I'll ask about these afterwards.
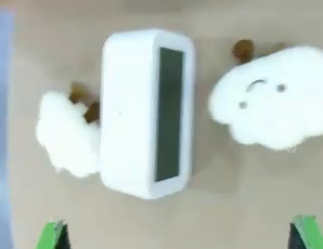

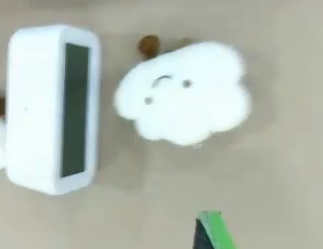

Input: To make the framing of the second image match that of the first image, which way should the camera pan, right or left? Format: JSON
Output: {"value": "left"}
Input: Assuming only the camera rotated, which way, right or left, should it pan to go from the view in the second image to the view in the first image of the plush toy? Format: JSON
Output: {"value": "left"}
